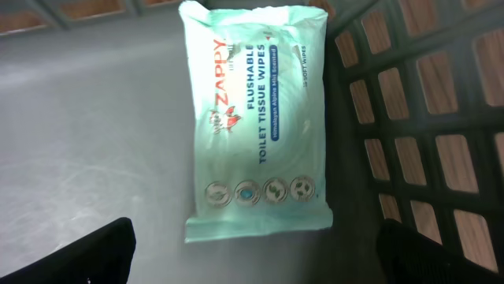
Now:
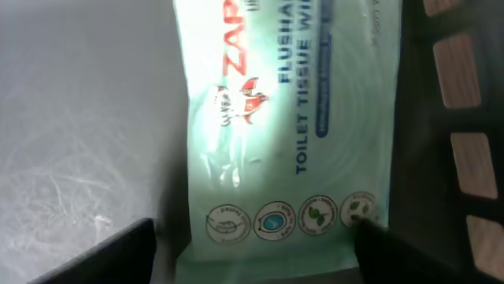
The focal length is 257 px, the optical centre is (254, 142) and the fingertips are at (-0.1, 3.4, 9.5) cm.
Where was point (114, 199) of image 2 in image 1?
[146, 186]
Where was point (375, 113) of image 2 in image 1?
[310, 127]
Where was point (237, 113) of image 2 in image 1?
[223, 126]
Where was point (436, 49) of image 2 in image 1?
[351, 87]
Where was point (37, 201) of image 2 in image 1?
[96, 187]
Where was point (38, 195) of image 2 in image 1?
[97, 183]
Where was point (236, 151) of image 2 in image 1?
[223, 148]
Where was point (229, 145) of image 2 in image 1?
[218, 145]
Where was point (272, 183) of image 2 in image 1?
[245, 168]
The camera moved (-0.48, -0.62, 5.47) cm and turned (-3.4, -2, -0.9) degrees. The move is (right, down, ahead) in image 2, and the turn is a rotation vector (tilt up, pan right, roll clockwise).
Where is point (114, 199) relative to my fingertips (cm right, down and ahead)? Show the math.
Same point in image 1: (146, 186)
Lens distortion: small
Without the rotation = (146, 186) rotated by (3.4, 2, 0.9) degrees = (157, 168)
Disparity in x = 157 - 114 = 43 px
Pixels from centre = 157 - 254 = -97 px
Depth = (focal length · move right - pixels from centre · move ahead) / disparity = (257 · (-0.48) - (-97) · 5.47) / 43 = (-123.36 - (-530.59)) / 43 = 407.23 / 43 = 9.5 cm
Right of the camera = (x - centre x) · depth / focal length = (114 - 254) · 9.5 / 257 = -5.2 cm
Down from the camera = (y - centre y) · depth / focal length = (199 - 142) · 9.5 / 257 = 2.1 cm
Offset = (right, down, depth) - fingertips = (-5.2, 2.1, 9.5) - (-0.1, 3.4, 9.5) = (-5.1, -1.3, 0.0) cm
Between the fingers? no
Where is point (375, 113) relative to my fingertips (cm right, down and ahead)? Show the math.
Same point in image 1: (310, 127)
Lens distortion: small
Without the rotation = (310, 127) rotated by (3.4, 2, 0.9) degrees = (320, 112)
Disparity in x = 320 - 375 = -55 px
Pixels from centre = 320 - 254 = 66 px
Depth = (focal length · move right - pixels from centre · move ahead) / disparity = (257 · (-0.48) - 66 · 5.47) / (-55) = (-123.36 - 361.02) / (-55) = -484.38 / (-55) = 8.8 cm
Right of the camera = (x - centre x) · depth / focal length = (375 - 254) · 8.8 / 257 = 4.1 cm
Down from the camera = (y - centre y) · depth / focal length = (113 - 142) · 8.8 / 257 = -1.0 cm
Offset = (right, down, depth) - fingertips = (4.1, -1.0, 8.8) - (-0.1, 3.4, 9.5) = (4.2, -4.4, -0.7) cm
Between the fingers? no
